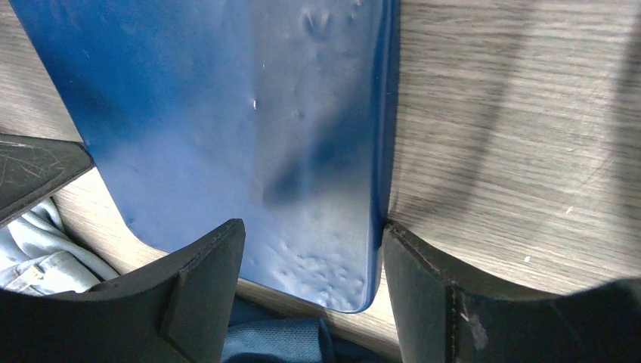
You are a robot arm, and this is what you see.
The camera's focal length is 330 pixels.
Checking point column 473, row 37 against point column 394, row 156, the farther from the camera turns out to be point column 394, row 156.
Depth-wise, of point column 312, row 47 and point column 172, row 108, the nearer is point column 312, row 47.
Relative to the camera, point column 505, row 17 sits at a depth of 3.6 inches.
